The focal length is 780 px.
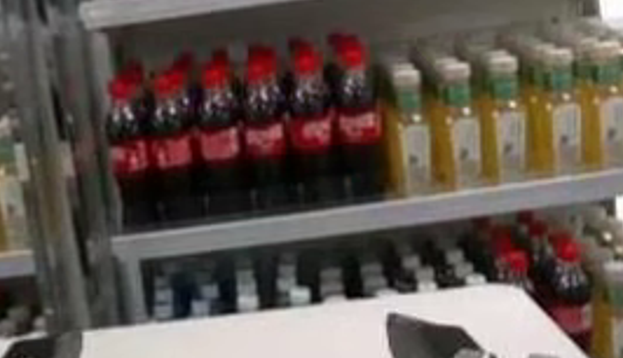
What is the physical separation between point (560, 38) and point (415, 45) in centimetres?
23.6

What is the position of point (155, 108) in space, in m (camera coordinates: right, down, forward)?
(-0.239, -0.107, 1.164)

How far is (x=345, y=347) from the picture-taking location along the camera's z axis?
1.923 ft

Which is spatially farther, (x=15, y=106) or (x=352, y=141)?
(x=352, y=141)

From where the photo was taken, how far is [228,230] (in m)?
1.162

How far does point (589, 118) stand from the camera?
1185 mm

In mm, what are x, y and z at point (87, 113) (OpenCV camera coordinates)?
(-349, -102, 1175)

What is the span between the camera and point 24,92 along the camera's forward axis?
3.325 ft

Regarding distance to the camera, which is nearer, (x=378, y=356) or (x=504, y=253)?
(x=378, y=356)

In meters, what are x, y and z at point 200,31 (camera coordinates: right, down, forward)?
(-0.209, -0.274, 1.427)

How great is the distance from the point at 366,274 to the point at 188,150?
368 mm

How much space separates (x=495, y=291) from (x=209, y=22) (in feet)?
2.997

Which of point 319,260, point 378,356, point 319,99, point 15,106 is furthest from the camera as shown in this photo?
point 319,260

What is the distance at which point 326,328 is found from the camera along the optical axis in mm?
619

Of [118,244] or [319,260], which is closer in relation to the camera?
[118,244]

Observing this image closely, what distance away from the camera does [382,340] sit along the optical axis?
1.949 feet

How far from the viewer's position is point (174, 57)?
4.690ft

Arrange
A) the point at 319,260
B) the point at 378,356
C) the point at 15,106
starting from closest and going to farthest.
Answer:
the point at 378,356 < the point at 15,106 < the point at 319,260

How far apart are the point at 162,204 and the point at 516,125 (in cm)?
54.2

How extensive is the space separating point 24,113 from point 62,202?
133 millimetres

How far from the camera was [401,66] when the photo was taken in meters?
1.211

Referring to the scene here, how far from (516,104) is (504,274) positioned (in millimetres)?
259

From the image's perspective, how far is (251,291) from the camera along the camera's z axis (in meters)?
1.247
